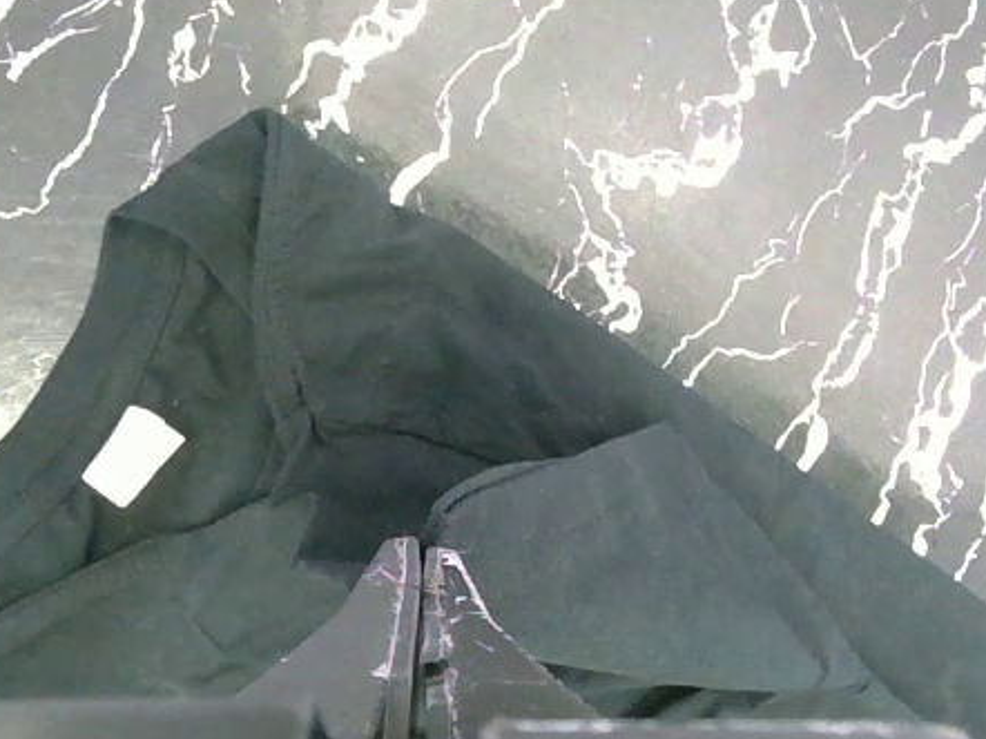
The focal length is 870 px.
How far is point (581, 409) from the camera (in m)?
0.33
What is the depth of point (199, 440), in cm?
31.0
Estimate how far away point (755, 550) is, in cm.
32.4
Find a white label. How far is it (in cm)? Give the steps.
Pixel: (143, 440)
Edge pixels: (98, 492), (160, 419)
Span in the image = √((160 - 98)² + (492 - 419)²) = 96 px
Physical span ≈ 3.3 cm
Distance from the camera = focal length · physical span / span in the image = 870 · 3.3 / 96 = 29.9 cm
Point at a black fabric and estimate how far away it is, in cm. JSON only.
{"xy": [366, 385], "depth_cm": 32.0}
